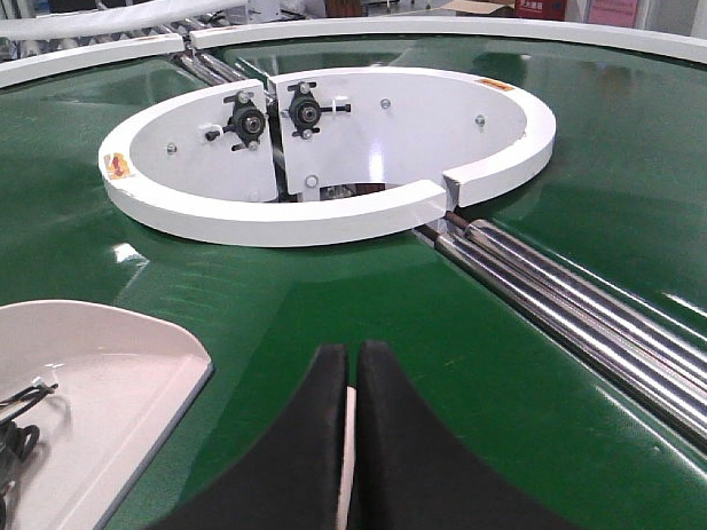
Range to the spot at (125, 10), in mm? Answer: The range from the camera to the spot at (125, 10) is 1856 millimetres.
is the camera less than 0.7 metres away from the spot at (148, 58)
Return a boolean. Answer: false
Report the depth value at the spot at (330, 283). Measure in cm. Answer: The camera is separated from the spot at (330, 283) by 54.2 centimetres.
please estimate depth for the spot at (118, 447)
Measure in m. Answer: The spot at (118, 447) sits 0.387 metres from the camera.
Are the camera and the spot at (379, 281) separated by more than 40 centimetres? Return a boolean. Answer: true
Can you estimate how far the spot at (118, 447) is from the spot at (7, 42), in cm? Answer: The 3D distance between the spot at (7, 42) and the spot at (118, 447) comes to 181.9 centimetres.
